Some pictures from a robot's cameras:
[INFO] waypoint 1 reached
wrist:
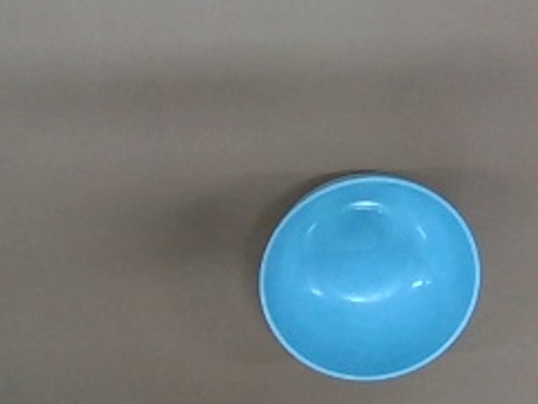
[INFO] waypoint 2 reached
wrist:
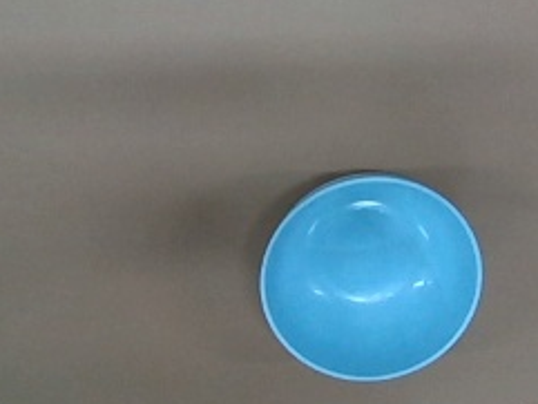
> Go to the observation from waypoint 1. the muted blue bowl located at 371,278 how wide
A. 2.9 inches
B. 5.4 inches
B. 5.4 inches
